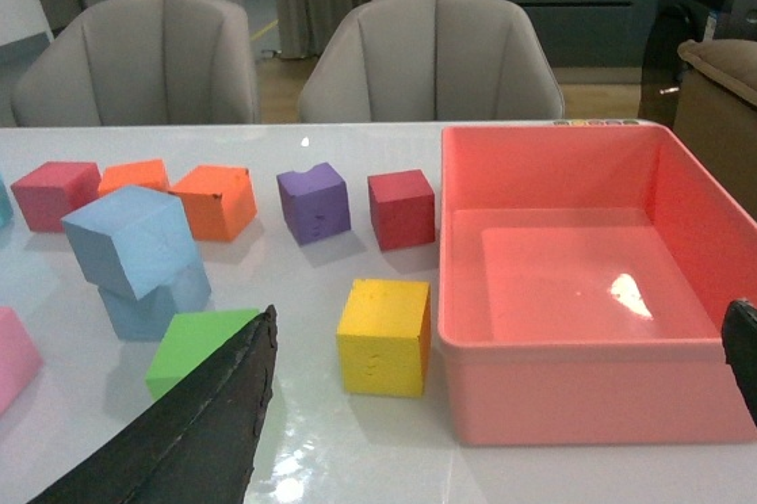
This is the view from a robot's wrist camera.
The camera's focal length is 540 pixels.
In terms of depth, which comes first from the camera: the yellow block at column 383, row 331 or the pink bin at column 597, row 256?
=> The yellow block
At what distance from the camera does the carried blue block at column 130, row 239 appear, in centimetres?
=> 39.3 cm
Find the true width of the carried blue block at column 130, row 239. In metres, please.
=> 0.085 m
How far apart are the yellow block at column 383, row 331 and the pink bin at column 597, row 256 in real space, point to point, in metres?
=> 0.268 m
